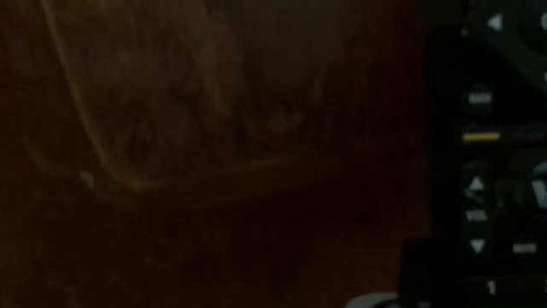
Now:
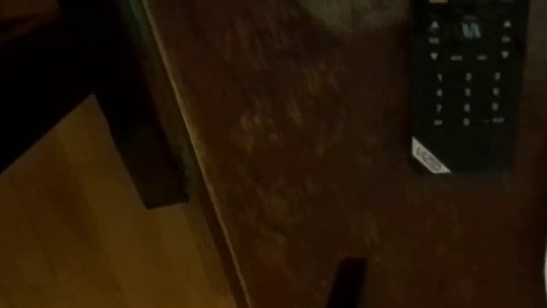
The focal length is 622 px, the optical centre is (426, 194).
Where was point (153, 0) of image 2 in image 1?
out of view
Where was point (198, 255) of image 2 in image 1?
out of view
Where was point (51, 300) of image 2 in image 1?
out of view
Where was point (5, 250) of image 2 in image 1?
out of view
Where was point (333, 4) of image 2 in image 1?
out of view
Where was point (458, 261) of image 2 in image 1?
out of view
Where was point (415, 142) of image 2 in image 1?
out of view
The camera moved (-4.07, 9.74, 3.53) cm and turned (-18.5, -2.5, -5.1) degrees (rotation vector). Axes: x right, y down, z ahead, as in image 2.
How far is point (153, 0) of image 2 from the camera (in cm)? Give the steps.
In image 1: out of view, so can't triangulate
Estimated depth ≈ 28.3 cm
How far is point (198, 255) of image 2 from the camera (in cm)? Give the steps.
In image 1: out of view, so can't triangulate
Estimated depth ≈ 119.5 cm
